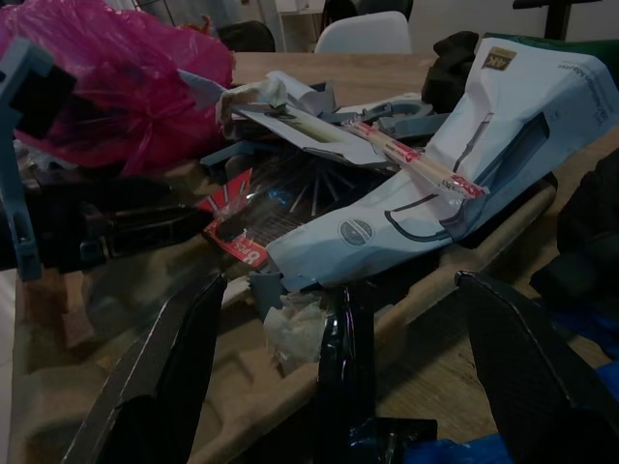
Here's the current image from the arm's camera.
The white paper bag seen at x=417, y=172 is farther from the camera than the point at x=196, y=397 by 0.14 m.
Measured from the camera, the point at x=238, y=161 is 0.33 m away.
The estimated depth of the point at x=71, y=318 from the camera is 0.27 m.
Of the point at x=404, y=292 and the point at x=351, y=184, the camera is farther from the point at x=351, y=184.
The point at x=570, y=368 appears at a camera distance of 0.07 m.
Measured from the camera, the point at x=449, y=120 is 0.23 m away.
